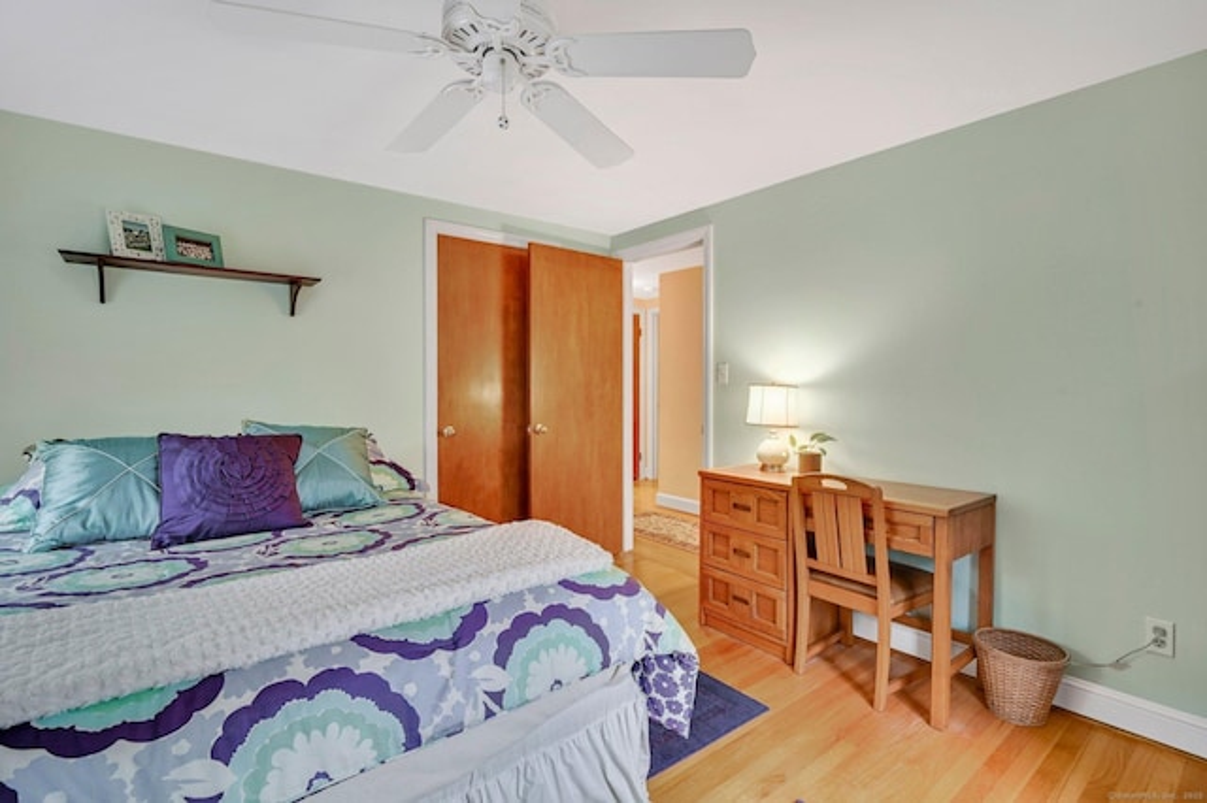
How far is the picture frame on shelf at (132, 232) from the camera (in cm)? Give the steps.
Edges: (107, 234), (162, 234)
True span ~ 23.6 cm
Span in pixels = 162 - 107 = 55 px
Focal length ~ 570 px
Depth = focal length * true span / span in pixels = 570 * 23.6 / 55 = 244.6 cm
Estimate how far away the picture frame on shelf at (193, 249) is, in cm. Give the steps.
Edges: (163, 242), (222, 250)
True span ~ 26.5 cm
Span in pixels = sqrt((222 - 163)**2 + (250 - 242)**2) = 60 px
Depth = focal length * true span / span in pixels = 570 * 26.5 / 60 = 251.8 cm
